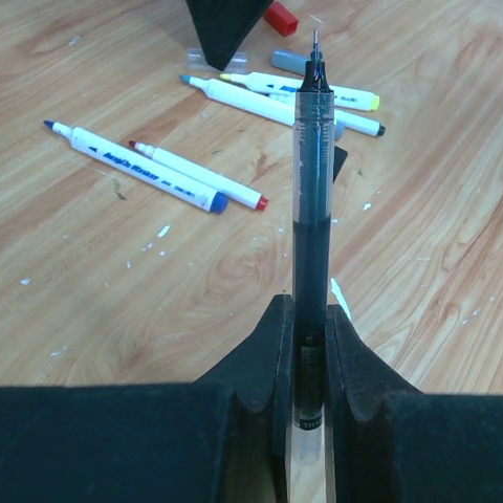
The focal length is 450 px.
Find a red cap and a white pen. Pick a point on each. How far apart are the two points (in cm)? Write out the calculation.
Red cap: pixel (283, 23), depth ≈ 33.7 cm
White pen: pixel (191, 191), depth ≈ 25.3 cm
Difference across the image ≈ 14.5 cm
Depth difference = 33.7 − 25.3 = 8.4 cm
Straight-line distance = √(difference across the image² + depth difference²) = √(14.5² + 8.4²) = 16.8 cm
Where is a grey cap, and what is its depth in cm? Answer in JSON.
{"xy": [286, 60], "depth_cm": 32.1}
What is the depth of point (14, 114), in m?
0.256
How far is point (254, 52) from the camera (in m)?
0.327
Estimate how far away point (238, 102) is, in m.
0.295
